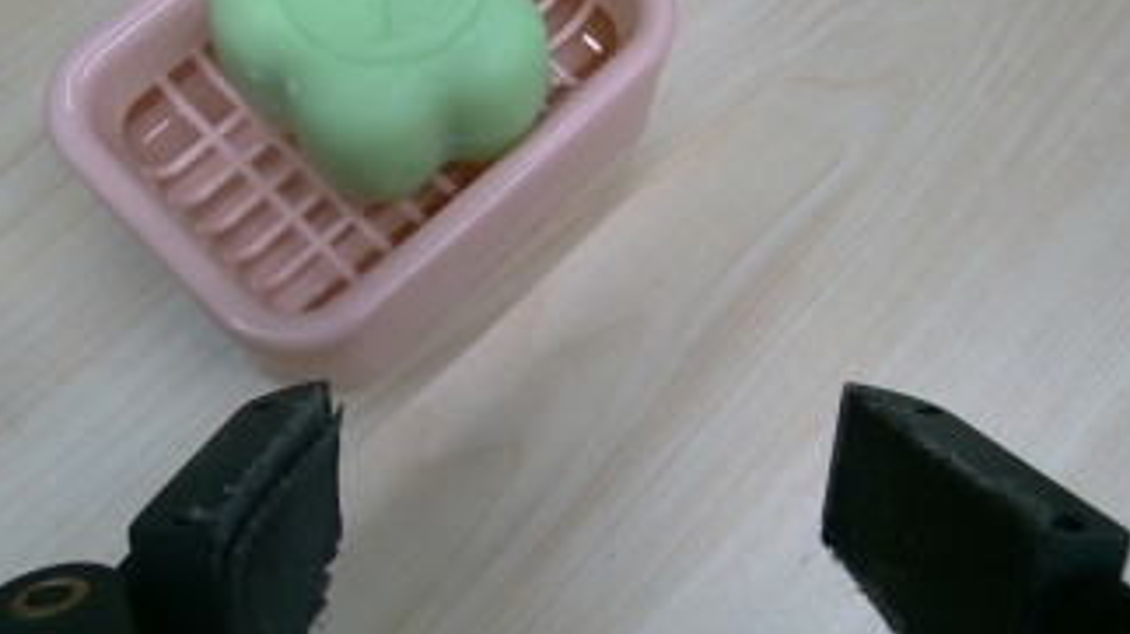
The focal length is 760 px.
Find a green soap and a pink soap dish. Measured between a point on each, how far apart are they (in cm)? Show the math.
Green soap: at (379, 57), depth: about 13.5 cm
Pink soap dish: at (491, 250), depth: about 17.0 cm
Gap in the image plane: about 3.4 cm
Depth gap = 17.0 - 13.5 = 3.5 cm
Total distance = sqrt(gap in the image plane^2 + depth gap^2) = sqrt(3.4^2 + 3.5^2) = 4.9 cm
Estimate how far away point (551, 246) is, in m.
0.185
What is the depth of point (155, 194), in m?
0.157
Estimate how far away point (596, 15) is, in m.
0.178
